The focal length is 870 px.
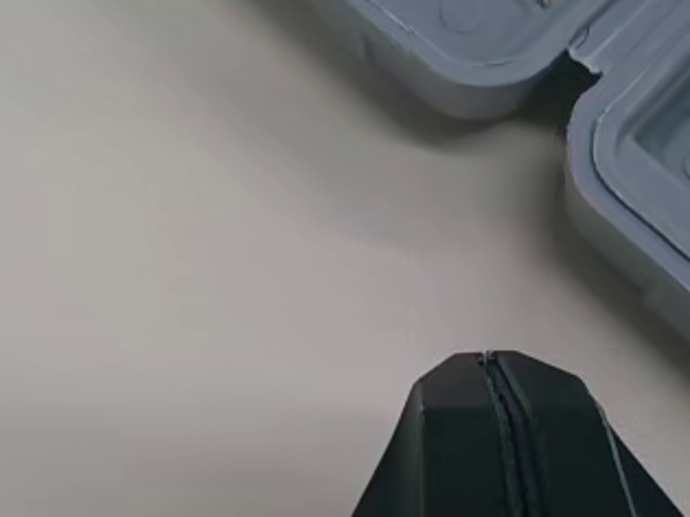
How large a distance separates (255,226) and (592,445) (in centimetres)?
8.7

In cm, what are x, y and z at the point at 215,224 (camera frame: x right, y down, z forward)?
(-2.1, -0.5, 14.7)

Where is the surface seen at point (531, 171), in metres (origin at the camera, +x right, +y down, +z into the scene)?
(0.031, -0.014, 0.144)

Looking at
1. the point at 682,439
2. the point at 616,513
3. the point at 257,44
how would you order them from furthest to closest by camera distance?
1. the point at 257,44
2. the point at 682,439
3. the point at 616,513

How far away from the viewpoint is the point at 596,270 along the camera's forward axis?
139mm

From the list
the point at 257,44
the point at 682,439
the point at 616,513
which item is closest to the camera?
the point at 616,513

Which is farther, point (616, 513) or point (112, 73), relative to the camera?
point (112, 73)

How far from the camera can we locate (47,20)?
16.0 centimetres

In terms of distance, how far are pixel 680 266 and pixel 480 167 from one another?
0.123ft

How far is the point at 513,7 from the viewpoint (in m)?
0.15

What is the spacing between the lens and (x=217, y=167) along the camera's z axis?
0.491 ft

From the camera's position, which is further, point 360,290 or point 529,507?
point 360,290

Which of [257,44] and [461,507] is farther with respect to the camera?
[257,44]

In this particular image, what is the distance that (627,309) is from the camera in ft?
0.45

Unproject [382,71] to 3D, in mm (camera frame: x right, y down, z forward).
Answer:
(7, -32, 152)

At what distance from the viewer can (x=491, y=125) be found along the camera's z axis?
148mm

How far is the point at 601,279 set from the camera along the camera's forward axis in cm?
13.8

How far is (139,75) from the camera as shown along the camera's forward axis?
0.510 feet

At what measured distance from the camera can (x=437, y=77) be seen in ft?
0.47

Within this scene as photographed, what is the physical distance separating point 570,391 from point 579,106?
6.8cm

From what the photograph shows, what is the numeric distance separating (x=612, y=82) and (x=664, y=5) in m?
0.02

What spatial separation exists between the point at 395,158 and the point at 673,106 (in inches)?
1.82
